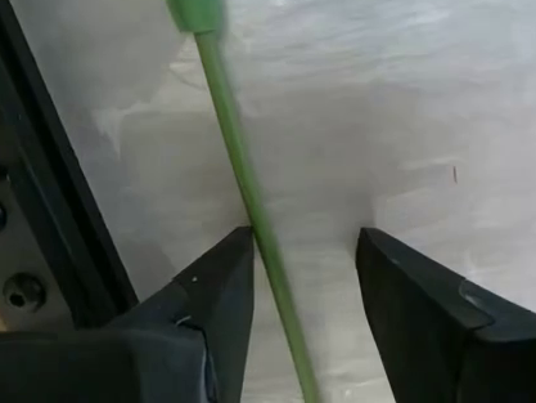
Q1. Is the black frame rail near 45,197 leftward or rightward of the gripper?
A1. Left.

